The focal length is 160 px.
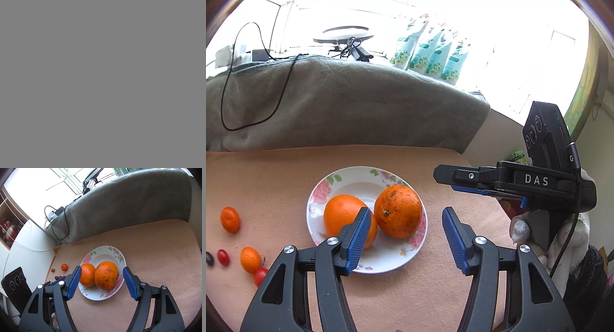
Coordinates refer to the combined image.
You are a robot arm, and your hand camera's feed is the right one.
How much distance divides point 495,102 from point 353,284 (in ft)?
6.080

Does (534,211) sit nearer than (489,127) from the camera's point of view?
Yes

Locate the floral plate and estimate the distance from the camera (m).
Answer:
[369, 266], 0.162 m

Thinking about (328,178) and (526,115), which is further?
(526,115)

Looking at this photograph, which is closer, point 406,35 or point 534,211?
point 534,211

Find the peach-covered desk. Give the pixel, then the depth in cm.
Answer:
(282, 179), 22.3 cm

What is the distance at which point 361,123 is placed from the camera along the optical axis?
29.6 centimetres

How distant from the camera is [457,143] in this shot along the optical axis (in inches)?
18.00

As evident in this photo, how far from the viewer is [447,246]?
0.235m

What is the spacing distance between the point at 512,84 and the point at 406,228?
189.0 cm

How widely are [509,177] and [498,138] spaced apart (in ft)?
1.731

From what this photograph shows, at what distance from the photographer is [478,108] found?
1.237 ft

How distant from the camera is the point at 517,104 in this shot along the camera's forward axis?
1450 mm

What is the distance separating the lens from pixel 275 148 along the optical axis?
0.801 ft

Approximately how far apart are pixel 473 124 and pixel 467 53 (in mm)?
271

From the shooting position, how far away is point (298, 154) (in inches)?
10.52

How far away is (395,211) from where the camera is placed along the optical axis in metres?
0.192

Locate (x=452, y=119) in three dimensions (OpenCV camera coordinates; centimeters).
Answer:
(11.9, -13.1, 38.1)

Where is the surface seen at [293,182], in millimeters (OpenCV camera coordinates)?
(-205, 23, 230)
